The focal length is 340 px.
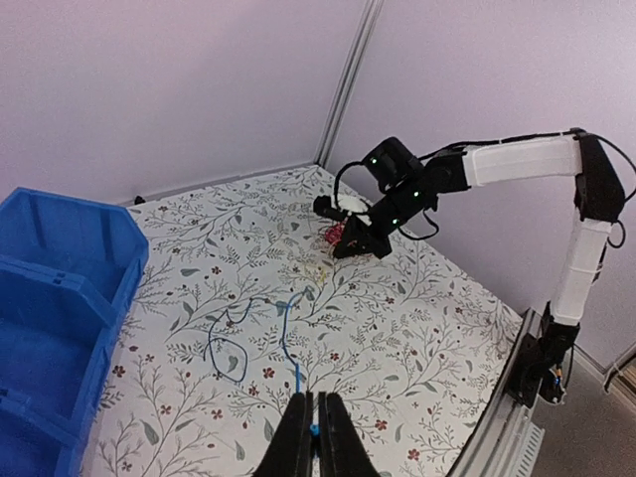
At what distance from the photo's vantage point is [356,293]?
0.597 meters

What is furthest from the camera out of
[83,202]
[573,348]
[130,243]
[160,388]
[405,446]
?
[573,348]

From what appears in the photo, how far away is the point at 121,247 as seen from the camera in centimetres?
45.6

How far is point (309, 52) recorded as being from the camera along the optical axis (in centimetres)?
73.8

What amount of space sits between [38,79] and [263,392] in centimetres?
56.8

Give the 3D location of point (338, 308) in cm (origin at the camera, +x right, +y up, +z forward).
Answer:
(3.9, -12.5, 55.7)

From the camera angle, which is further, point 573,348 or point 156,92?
point 573,348

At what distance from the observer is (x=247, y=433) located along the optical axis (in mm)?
348

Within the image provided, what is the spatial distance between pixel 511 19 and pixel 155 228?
869 mm

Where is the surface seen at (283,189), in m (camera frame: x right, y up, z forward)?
(-0.076, 0.108, 0.816)

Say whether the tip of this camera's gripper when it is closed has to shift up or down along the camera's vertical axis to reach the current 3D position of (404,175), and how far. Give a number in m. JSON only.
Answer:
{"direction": "up", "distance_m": 0.145}

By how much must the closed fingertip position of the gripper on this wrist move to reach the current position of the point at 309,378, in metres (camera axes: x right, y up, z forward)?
(-0.008, -0.146, 0.342)

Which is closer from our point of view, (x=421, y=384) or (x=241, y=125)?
(x=421, y=384)

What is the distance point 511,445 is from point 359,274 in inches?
16.46

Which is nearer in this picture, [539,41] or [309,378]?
[309,378]

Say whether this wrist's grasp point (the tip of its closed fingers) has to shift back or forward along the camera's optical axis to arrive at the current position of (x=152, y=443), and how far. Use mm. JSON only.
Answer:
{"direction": "forward", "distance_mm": 206}

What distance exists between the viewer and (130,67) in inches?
18.55

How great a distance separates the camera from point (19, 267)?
287mm

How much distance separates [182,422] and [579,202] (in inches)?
24.52

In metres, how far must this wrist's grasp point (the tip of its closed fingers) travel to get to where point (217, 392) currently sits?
0.343

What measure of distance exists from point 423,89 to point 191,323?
0.732 m

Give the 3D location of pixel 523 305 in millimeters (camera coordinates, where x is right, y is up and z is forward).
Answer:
(526, -181, 732)

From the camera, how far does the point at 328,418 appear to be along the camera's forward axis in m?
0.079

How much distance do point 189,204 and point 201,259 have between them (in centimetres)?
16.4

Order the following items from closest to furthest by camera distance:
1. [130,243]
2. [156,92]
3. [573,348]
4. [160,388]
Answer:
[160,388], [130,243], [156,92], [573,348]

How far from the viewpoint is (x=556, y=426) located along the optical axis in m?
0.440

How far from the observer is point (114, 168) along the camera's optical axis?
0.565 metres
